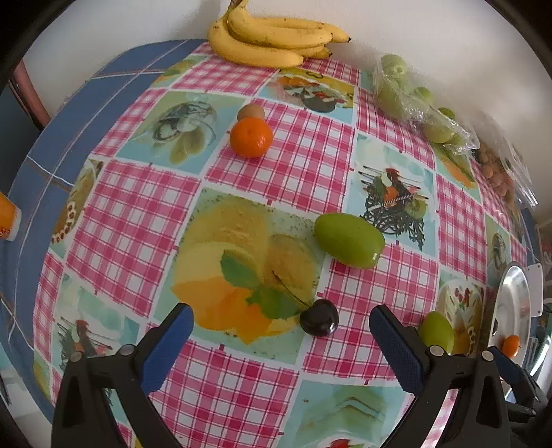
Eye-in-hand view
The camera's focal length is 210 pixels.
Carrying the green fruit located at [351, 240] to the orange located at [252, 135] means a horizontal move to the left in the frame.
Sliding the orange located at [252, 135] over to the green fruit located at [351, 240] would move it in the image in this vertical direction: down.
